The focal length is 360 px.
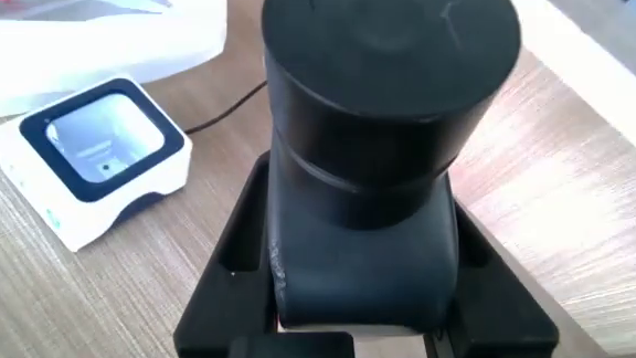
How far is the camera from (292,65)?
0.158ft

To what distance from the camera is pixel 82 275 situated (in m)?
0.271

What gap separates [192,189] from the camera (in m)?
0.341

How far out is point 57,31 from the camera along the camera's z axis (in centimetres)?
26.3

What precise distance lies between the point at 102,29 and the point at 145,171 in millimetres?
126

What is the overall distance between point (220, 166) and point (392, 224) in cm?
31.5

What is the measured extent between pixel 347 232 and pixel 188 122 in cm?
33.9

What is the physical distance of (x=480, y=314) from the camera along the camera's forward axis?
2.96 inches

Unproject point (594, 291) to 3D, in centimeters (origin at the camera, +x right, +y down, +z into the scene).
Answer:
(31.9, 13.0, 42.3)

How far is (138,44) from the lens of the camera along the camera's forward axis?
31.2 centimetres

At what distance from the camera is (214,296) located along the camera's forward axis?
78mm

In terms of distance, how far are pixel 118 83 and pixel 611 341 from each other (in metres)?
0.603

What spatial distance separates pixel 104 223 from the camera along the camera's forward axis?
10.68 inches

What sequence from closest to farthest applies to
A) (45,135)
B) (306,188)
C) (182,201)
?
(306,188) < (45,135) < (182,201)

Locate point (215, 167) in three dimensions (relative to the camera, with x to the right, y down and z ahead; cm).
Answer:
(-10.4, -1.2, 36.4)

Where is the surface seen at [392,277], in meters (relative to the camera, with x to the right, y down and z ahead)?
(0.015, 0.020, 0.073)

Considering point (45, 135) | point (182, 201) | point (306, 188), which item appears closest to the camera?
point (306, 188)

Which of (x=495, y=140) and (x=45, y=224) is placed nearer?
(x=45, y=224)

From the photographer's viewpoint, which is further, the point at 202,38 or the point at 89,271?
the point at 202,38

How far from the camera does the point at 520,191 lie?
42.0 cm

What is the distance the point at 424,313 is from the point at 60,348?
0.921ft

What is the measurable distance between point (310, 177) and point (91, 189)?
0.245m
